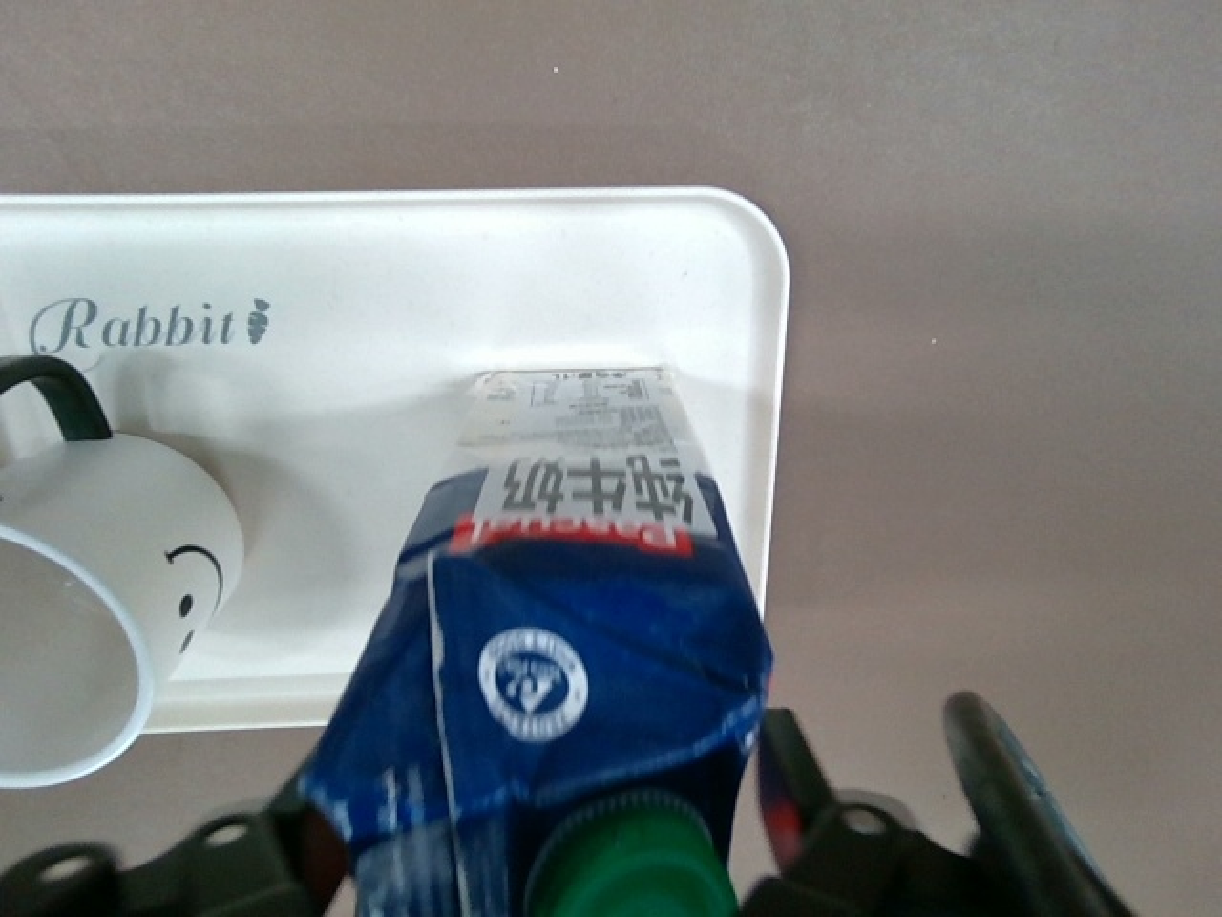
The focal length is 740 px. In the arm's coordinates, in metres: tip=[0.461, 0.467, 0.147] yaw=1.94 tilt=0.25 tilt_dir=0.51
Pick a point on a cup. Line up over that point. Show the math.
Cup: at (121, 535)
Going straight down, the gripper lands at: (571, 479)
Gap right in the picture ≈ -0.139 m
Gap up in the picture ≈ 0.012 m, ignoring height (the point only appears below the landing spot because of the viewpoint)
Picture right, in the arm's axes = (cos(yaw), sin(yaw)) = (cos(1.94), sin(1.94)) = (-0.361, 0.933)
Picture up, in the arm's axes = (-sin(yaw), cos(yaw)) = (-0.933, -0.361)
Move = gap right * picture right + gap up * picture up = -0.139 * (-0.361, 0.933) + 0.012 * (-0.933, -0.361) = (0.039, -0.134) m
Target = tip + move = (0.461, 0.467) + (0.039, -0.134) = (0.500, 0.333) m
Length of the move = sqrt(0.039^2 + (-0.134)^2) = 0.140 m
Lined up to begin with (within 0.02 m)? 0.140 >= 0.02, so no
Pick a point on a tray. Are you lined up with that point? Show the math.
Tray: at (298, 339)
Going straight down, the gripper lands at: (571, 479)
Gap right in the picture ≈ -0.099 m
Gap up in the picture ≈ 0.060 m
Picture right, in the arm's axes = (cos(yaw), sin(yaw)) = (cos(1.94), sin(1.94)) = (-0.361, 0.933)
Picture up, in the arm's axes = (-sin(yaw), cos(yaw)) = (-0.933, -0.361)
Move = gap right * picture right + gap up * picture up = -0.099 * (-0.361, 0.933) + 0.060 * (-0.933, -0.361) = (-0.020, -0.114) m
Target = tip + move = (0.461, 0.467) + (-0.020, -0.114) = (0.441, 0.353) m
Length of the move = sqrt((-0.020)^2 + (-0.114)^2) = 0.116 m
Lined up (within 0.02 m)? 0.116 >= 0.02, so no
